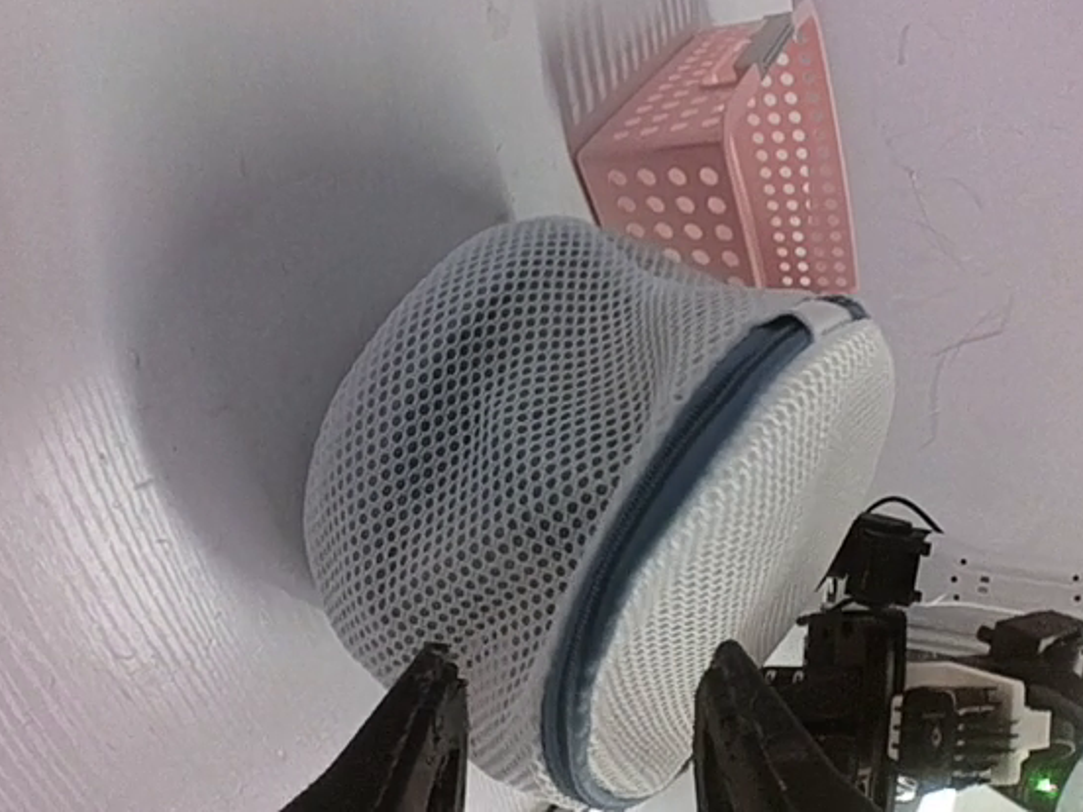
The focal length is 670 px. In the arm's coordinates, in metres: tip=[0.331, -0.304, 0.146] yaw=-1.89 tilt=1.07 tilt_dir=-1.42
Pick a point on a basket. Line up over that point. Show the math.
Basket: at (717, 165)
Going straight down, the gripper lands at: (182, 503)
Error right in the picture ≈ 0.189 m
Error up in the picture ≈ 0.116 m
Picture right, in the arm's axes = (cos(yaw), sin(yaw)) = (cos(-1.89), sin(-1.89)) = (-0.314, -0.949)
Picture up, in the arm's axes = (-sin(yaw), cos(yaw)) = (0.949, -0.314)
Move = error right × picture right + error up × picture up = 0.189 × (-0.314, -0.949) + 0.116 × (0.949, -0.314) = (0.051, -0.216) m
Target = tip + move = (0.331, -0.304) + (0.051, -0.216) = (0.382, -0.520) m
Distance to move = √(0.051² + (-0.216)²) = 0.222 m
Lined up before moving (within 0.02 m)? 0.222 ≥ 0.02, so no
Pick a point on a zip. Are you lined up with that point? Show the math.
Zip: at (717, 408)
Going straight down, the gripper lands at: (182, 503)
Error right in the picture ≈ 0.048 m
Error up in the picture ≈ 0.036 m
Picture right, in the arm's axes = (cos(yaw), sin(yaw)) = (cos(-1.89), sin(-1.89)) = (-0.314, -0.949)
Picture up, in the arm's axes = (-sin(yaw), cos(yaw)) = (0.949, -0.314)
Move = error right × picture right + error up × picture up = 0.048 × (-0.314, -0.949) + 0.036 × (0.949, -0.314) = (0.019, -0.057) m
Target = tip + move = (0.331, -0.304) + (0.019, -0.057) = (0.350, -0.361) m
Distance to move = √(0.019² + (-0.057)²) = 0.060 m
Lined up (within 0.02 m)? 0.060 ≥ 0.02, so no
